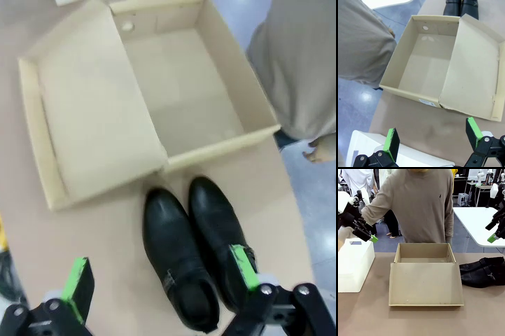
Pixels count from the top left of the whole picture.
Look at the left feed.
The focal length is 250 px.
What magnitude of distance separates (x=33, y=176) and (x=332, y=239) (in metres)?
1.85

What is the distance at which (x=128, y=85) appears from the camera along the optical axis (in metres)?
0.39

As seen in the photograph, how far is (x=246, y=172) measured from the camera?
0.51 m

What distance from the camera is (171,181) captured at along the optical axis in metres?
0.48

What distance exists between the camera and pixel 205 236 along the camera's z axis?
0.42 m

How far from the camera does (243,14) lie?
1.91m

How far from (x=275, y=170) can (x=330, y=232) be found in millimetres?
1423

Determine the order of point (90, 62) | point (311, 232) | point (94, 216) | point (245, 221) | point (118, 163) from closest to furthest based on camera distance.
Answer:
point (118, 163) → point (90, 62) → point (94, 216) → point (245, 221) → point (311, 232)

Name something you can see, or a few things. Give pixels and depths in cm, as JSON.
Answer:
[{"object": "box", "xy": [183, 92], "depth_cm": 52.2}, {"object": "shoes", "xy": [193, 245], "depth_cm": 40.1}]

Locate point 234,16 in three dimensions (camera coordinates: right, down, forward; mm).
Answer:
(584, -1308, 1881)

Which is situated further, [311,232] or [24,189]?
[311,232]

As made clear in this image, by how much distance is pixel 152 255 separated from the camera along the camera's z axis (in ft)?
1.38

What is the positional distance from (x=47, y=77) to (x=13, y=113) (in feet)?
0.35

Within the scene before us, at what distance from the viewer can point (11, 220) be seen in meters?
0.42

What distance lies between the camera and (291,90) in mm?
548

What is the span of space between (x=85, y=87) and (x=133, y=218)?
251 millimetres

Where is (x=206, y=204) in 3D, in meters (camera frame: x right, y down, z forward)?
(0.067, 0.064, 0.439)

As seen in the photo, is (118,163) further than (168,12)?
No
